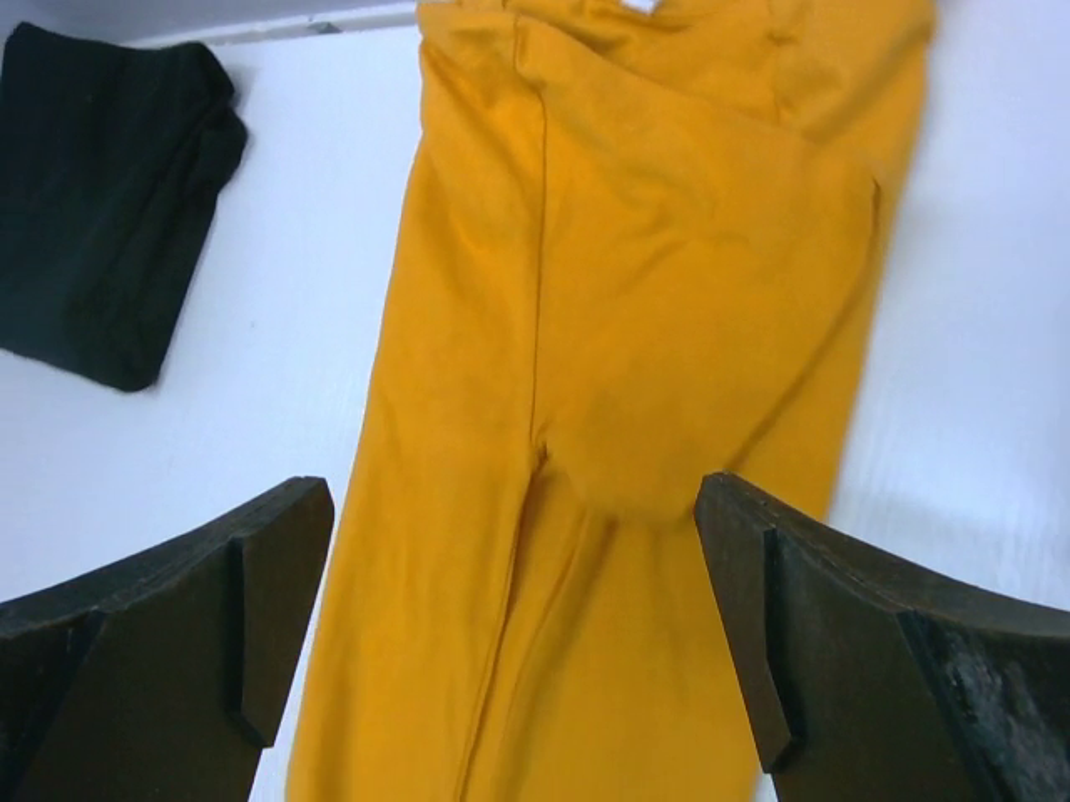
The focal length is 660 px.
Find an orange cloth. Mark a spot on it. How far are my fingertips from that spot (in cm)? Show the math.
Where the fingertips would meet: at (512, 491), depth ≈ 14.9 cm
Orange cloth: at (652, 199), depth ≈ 26.9 cm
Forward = object depth - fingertip depth = 26.9 - 14.9 = 12.0 cm
Right of the fingertips ≈ 5.3 cm
Down from the fingertips ≈ -10.4 cm
Straight-line distance = √(forward² + right² + down²) = √(12.0² + 5.3² + (-10.4)²) = 16.7 cm
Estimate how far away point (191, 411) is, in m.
0.397
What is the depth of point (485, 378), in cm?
29.7
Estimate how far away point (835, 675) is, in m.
0.083
